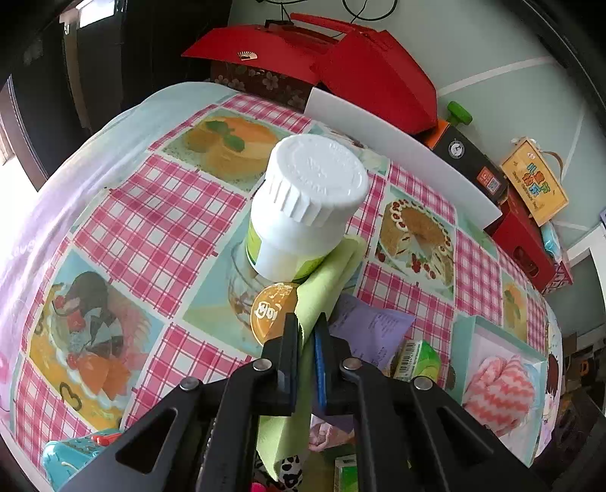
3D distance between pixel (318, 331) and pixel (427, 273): 18 cm
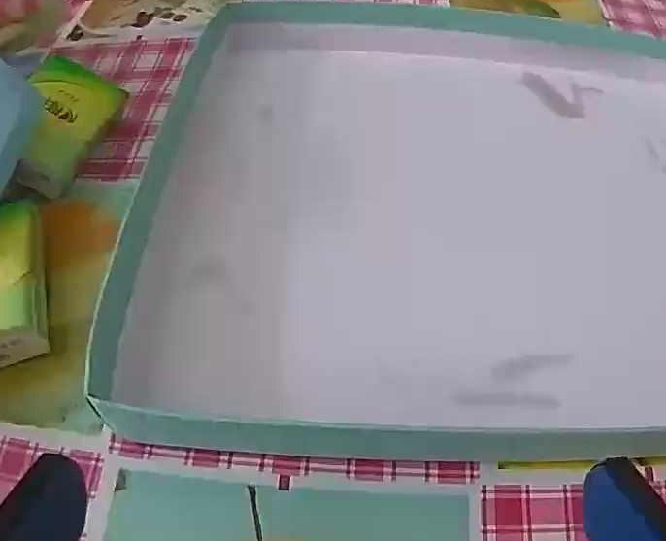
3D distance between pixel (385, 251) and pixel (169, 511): 12 cm
